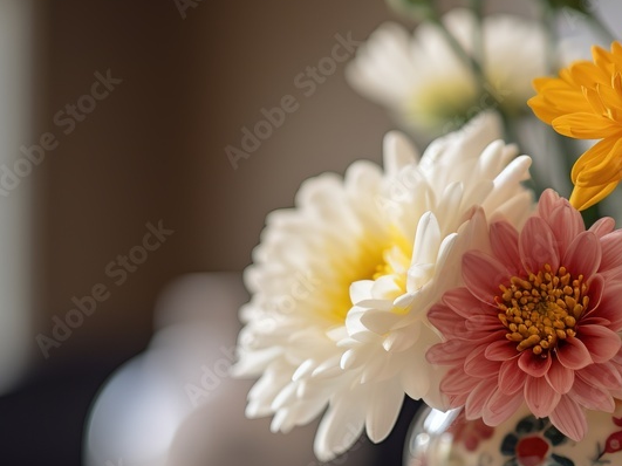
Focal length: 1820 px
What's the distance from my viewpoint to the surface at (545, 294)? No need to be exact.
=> approximately 48 centimeters
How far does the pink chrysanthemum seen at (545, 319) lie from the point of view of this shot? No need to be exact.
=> approximately 47 centimeters
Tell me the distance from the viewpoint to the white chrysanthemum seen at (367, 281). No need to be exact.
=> approximately 50 centimeters
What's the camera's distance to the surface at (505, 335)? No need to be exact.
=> approximately 48 centimeters
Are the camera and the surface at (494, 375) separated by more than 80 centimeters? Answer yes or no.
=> no
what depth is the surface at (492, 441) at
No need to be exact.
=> approximately 52 centimeters
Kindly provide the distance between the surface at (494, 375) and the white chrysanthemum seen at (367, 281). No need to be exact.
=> approximately 5 centimeters
